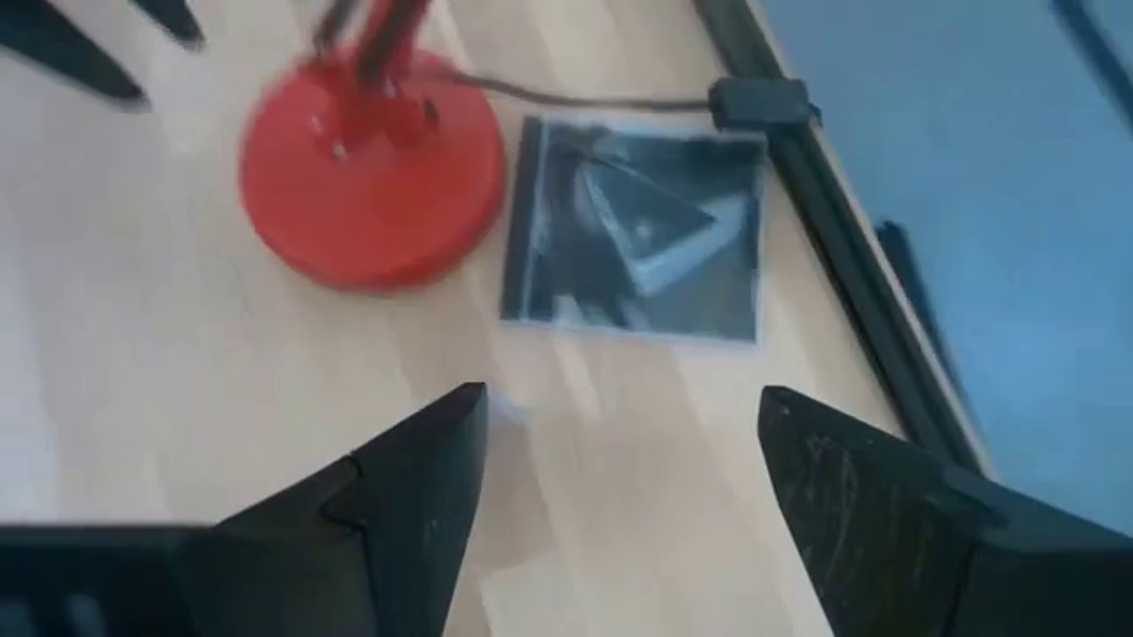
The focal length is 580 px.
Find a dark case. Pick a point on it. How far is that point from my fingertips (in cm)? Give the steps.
Where the fingertips would meet: at (620, 418), depth ≈ 10.9 cm
Dark case: at (638, 232), depth ≈ 32.7 cm
Ahead = object depth − fingertip depth = 32.7 − 10.9 = 21.8 cm
Right of the fingertips ≈ 3.1 cm
Down from the fingertips ≈ -6.8 cm
Total distance = √(ahead² + right² + down²) = √(21.8² + 3.1² + (-6.8)²) = 23.0 cm
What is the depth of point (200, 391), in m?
0.311
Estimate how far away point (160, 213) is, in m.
0.329
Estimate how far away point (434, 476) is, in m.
0.078
